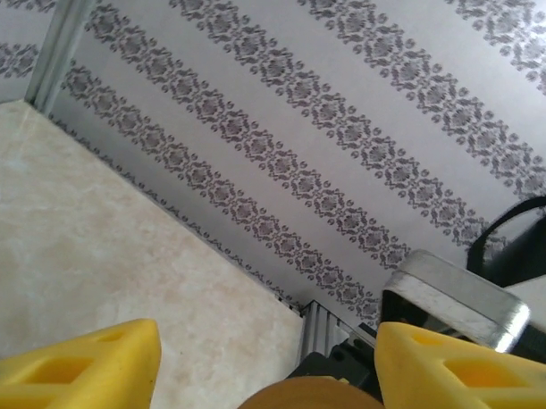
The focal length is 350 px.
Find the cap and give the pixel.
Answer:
(311,404)

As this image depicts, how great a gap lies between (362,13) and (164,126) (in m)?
0.410

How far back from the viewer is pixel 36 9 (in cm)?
57.9

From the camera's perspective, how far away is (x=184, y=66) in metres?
0.644

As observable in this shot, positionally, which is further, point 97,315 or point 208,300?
point 208,300

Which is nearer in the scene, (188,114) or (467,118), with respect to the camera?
(467,118)

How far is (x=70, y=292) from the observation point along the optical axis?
1.485 feet

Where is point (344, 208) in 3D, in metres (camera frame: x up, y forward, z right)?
(-0.008, 0.700, 0.141)

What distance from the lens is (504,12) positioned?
528 millimetres

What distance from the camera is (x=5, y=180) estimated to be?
0.511 m

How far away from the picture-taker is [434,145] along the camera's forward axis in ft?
2.036

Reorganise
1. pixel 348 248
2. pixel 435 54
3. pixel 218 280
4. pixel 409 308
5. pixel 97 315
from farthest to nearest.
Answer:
pixel 348 248
pixel 218 280
pixel 435 54
pixel 97 315
pixel 409 308

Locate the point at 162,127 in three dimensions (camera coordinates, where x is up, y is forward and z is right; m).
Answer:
(0.155, 0.701, -0.222)

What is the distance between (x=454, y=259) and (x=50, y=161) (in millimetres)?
774

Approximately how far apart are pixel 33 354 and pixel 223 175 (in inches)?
25.90

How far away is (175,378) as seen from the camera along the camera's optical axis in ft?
1.512

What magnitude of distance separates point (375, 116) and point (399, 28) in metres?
0.140

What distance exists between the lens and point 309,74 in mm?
611
